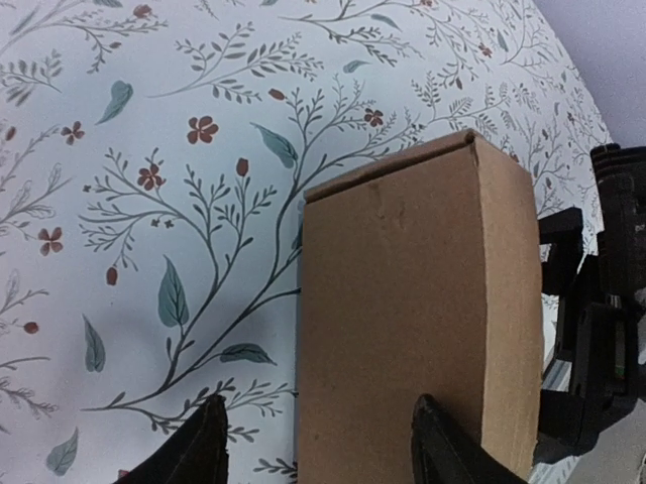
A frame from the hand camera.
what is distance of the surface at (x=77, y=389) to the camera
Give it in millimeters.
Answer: Approx. 121mm
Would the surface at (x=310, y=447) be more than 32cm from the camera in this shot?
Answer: No
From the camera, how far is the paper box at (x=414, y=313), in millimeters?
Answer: Approx. 104mm
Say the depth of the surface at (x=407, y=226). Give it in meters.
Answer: Approx. 0.111m
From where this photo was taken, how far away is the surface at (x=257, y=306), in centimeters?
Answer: Approx. 16.0cm
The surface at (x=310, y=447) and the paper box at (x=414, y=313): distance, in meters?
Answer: Approx. 0.089m
